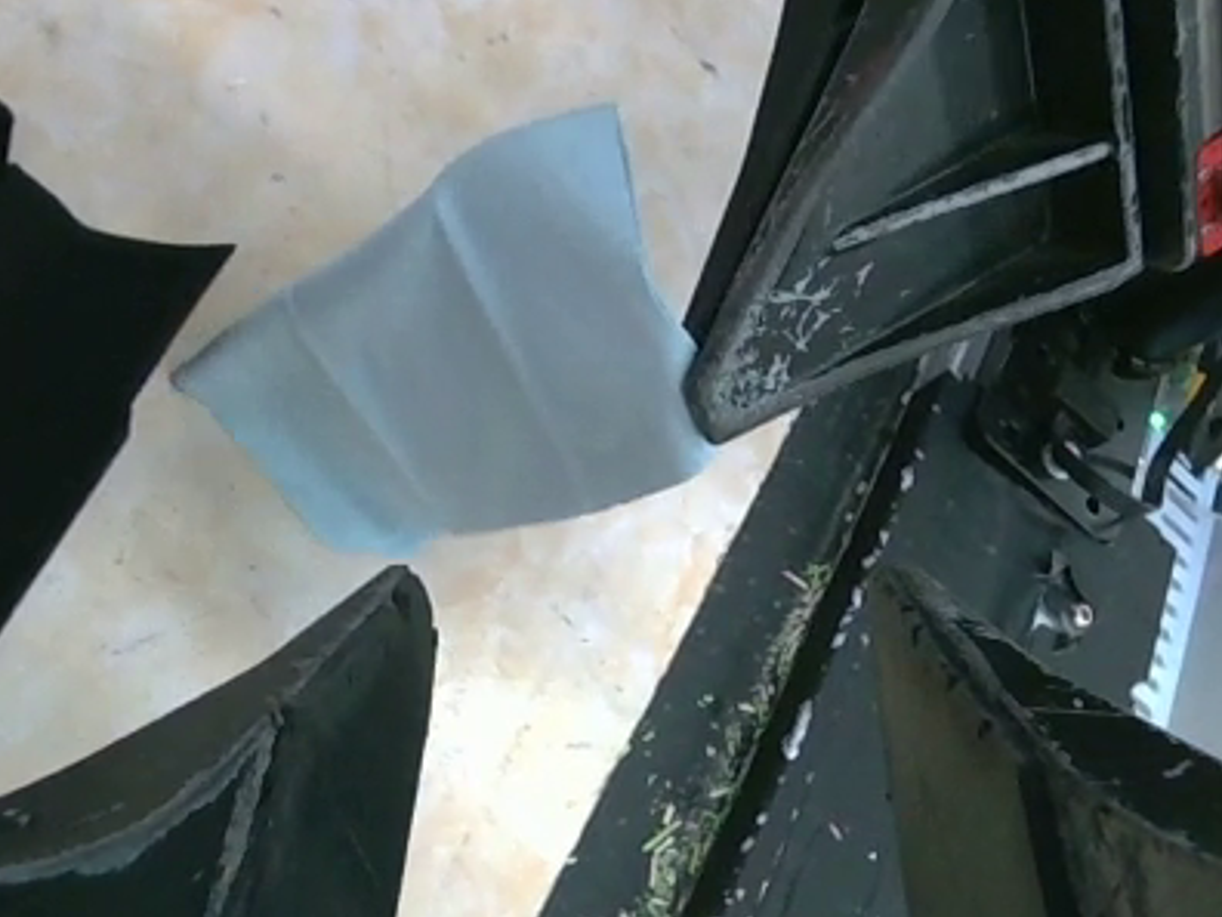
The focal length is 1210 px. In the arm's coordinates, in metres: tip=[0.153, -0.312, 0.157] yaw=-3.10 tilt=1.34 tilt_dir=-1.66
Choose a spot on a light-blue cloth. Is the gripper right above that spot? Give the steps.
Light-blue cloth: at (467, 378)
Going straight down, the gripper lands at: (345, 772)
Error right in the image ≈ -0.010 m, ignoring height (the point only appears right of the landing spot because of the viewpoint)
Error up in the image ≈ 0.051 m
Image right, in the arm's axes = (cos(yaw), sin(yaw)) = (cos(-3.10), sin(-3.10)) = (-0.999, -0.042)
Image up, in the arm's axes = (-sin(yaw), cos(yaw)) = (0.042, -0.999)
Move = error right × image right + error up × image up = -0.010 × (-0.999, -0.042) + 0.051 × (0.042, -0.999) = (0.012, -0.051) m
Goal = tip + move = (0.153, -0.312) + (0.012, -0.051) = (0.165, -0.363) m
Distance to move = √(0.012² + (-0.051)²) = 0.052 m
Lined up (within 0.02 m)? 0.052 ≥ 0.02, so no
